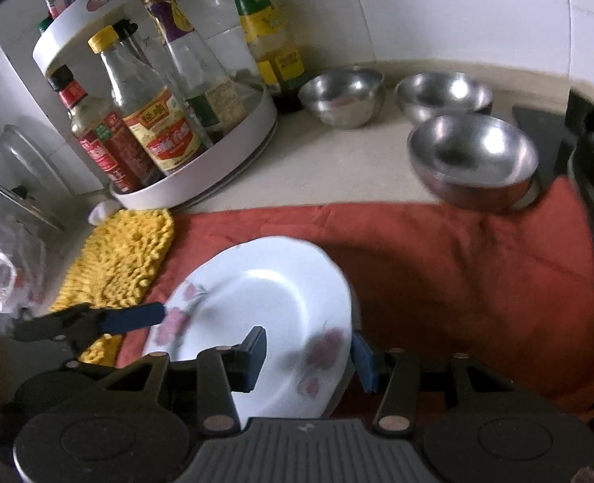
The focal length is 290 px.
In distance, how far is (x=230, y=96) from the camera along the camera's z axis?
332 millimetres

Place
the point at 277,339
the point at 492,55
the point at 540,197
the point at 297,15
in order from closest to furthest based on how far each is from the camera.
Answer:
the point at 277,339
the point at 540,197
the point at 492,55
the point at 297,15

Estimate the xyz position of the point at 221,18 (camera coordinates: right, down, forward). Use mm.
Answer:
(-134, -397, 408)

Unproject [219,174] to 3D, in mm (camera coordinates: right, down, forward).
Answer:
(-97, -85, 359)

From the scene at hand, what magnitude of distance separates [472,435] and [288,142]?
0.396 meters

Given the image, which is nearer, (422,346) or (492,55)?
(422,346)

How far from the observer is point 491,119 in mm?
216

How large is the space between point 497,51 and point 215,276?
47.3 cm

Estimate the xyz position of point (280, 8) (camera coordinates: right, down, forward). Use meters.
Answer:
(-0.029, -0.375, 0.370)

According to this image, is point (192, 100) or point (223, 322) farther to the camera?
point (192, 100)

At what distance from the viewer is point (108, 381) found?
2.50 inches

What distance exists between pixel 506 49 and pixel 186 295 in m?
0.508

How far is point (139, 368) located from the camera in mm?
74

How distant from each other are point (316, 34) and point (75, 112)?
368mm

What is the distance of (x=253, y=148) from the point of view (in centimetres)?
37.8

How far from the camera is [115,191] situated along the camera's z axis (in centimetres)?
38.5

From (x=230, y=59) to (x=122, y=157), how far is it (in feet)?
0.961

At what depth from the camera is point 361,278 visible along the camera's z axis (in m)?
0.221

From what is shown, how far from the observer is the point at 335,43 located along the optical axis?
39.9 centimetres

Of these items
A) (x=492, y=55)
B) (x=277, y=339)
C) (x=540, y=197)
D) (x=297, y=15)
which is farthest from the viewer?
(x=297, y=15)

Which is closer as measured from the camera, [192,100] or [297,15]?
[192,100]

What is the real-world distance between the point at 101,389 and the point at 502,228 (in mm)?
265

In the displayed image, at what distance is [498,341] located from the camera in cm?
15.2
